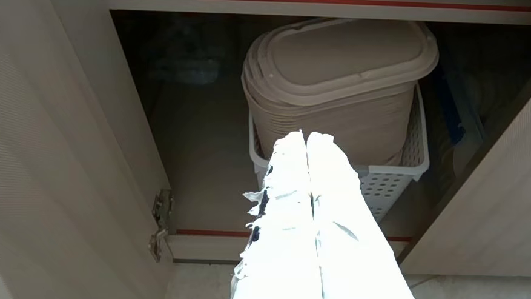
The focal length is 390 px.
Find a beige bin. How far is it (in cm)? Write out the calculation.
Pixel: (332, 70)
Endpoints: (244, 87), (413, 94)
Apparent size = √((413 - 244)² + (94 - 87)²) = 169 px
True size ≈ 22.7 cm
Depth = focal length × true size / apparent size = 390 × 22.7 / 169 = 52.4 cm
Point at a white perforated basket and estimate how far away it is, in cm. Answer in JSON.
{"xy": [385, 180], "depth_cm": 58.1}
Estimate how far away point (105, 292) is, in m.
0.44
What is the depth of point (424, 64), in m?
0.48
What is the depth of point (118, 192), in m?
0.45
